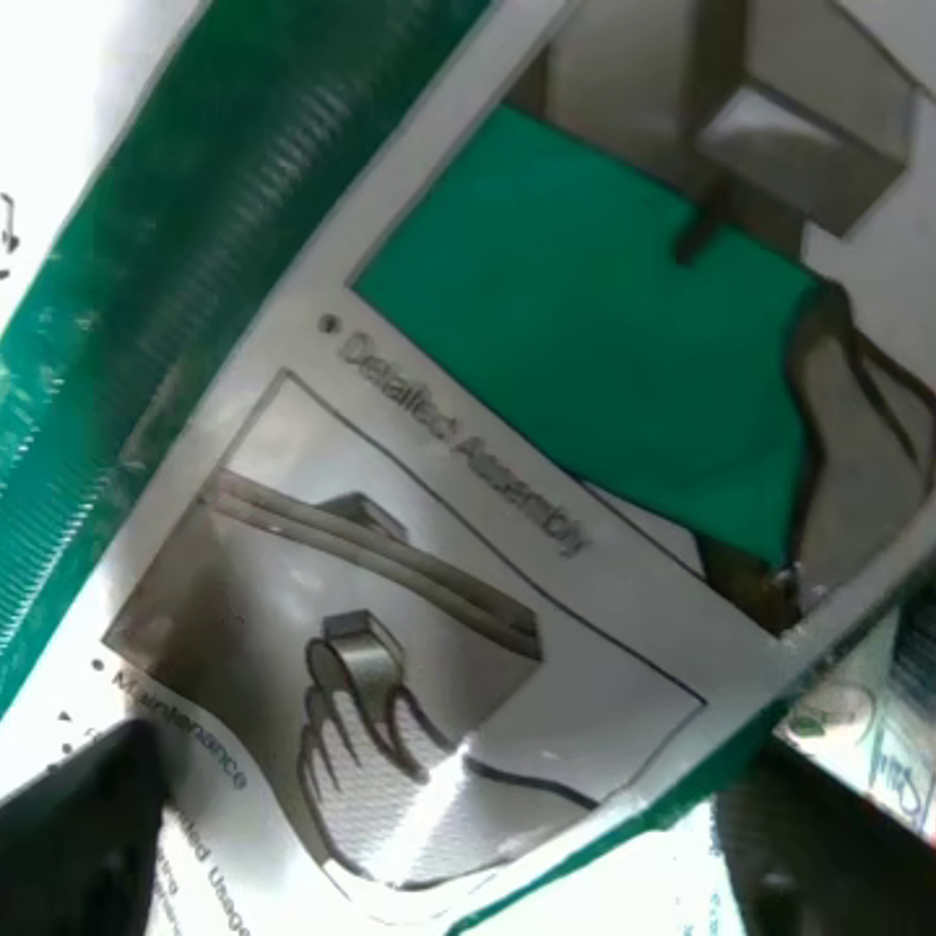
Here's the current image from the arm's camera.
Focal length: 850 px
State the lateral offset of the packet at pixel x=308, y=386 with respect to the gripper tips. Left 0.010 m
